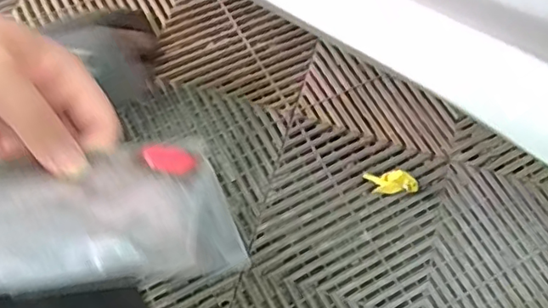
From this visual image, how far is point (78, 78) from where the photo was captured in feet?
1.068

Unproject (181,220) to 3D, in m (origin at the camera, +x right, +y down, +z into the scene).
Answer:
(-0.050, 0.036, 0.310)

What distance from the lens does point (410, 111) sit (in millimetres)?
729

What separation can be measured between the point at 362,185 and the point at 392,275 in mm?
111

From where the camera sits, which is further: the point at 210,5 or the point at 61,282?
the point at 210,5

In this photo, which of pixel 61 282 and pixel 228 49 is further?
pixel 228 49

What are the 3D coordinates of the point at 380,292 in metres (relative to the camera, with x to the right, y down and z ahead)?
(0.119, 0.155, 0.634)

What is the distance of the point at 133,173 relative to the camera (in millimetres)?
320

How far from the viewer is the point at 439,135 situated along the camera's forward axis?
28.19 inches

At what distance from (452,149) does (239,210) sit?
0.277m

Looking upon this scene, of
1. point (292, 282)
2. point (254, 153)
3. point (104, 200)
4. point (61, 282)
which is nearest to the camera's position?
point (61, 282)

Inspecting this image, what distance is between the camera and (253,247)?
0.653 metres

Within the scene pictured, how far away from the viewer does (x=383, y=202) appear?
0.678 meters

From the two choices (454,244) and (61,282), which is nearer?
(61,282)

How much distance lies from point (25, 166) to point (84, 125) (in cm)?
3.9

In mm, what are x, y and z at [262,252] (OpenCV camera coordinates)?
(-14, 112, 650)

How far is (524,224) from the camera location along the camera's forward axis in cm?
67.2

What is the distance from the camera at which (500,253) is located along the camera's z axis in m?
0.655

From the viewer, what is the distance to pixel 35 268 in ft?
0.898

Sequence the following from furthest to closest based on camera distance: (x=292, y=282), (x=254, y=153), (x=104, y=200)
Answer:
(x=254, y=153) > (x=292, y=282) > (x=104, y=200)

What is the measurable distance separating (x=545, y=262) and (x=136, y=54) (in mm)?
533

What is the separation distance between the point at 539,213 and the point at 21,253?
59.8cm

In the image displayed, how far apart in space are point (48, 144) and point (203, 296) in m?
0.370
